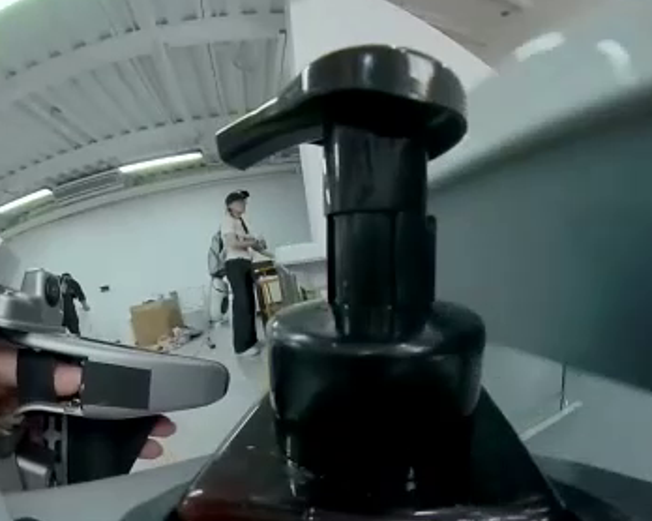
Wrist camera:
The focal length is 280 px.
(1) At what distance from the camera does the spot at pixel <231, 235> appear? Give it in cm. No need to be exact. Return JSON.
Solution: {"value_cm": 271}
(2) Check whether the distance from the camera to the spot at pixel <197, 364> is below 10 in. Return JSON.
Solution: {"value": true}
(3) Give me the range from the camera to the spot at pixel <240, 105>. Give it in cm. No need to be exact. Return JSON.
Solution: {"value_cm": 339}
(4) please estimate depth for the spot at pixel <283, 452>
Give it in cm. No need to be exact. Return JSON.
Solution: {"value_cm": 8}
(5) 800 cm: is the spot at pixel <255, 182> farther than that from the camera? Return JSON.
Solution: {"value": false}
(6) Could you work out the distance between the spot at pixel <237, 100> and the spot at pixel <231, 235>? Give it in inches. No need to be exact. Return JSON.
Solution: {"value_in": 70}
